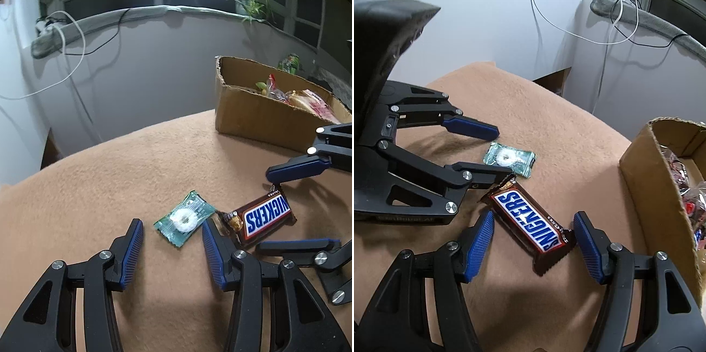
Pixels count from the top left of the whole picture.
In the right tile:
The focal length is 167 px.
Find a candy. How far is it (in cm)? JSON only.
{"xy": [507, 158], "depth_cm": 15.1}
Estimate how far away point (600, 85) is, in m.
0.526
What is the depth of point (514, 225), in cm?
11.0
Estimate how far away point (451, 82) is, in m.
0.240
